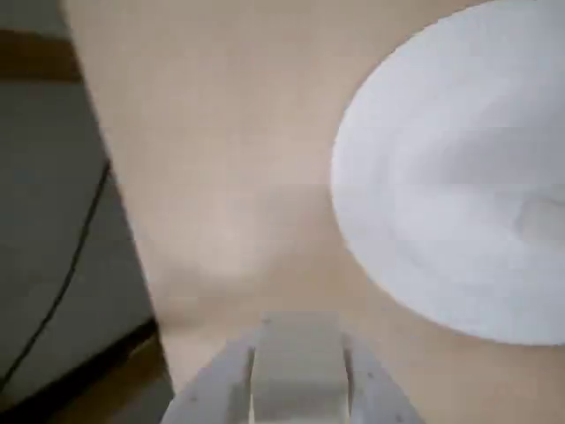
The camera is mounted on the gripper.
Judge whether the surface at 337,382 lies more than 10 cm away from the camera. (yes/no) no
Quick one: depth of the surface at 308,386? 8.7 cm from the camera.
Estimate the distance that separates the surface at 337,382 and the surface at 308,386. They're about 0.8 cm apart.
